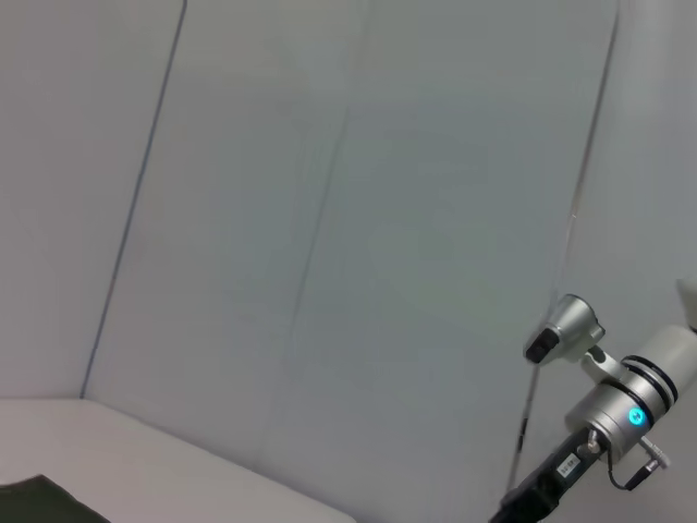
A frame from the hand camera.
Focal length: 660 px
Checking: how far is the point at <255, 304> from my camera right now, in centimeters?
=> Approx. 102.9 cm.
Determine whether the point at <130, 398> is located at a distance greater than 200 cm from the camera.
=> No.
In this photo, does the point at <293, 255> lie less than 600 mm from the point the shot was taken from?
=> No.
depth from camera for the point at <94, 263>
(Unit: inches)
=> Approx. 43.8 in.
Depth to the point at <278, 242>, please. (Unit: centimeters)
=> Approx. 102.8 cm.
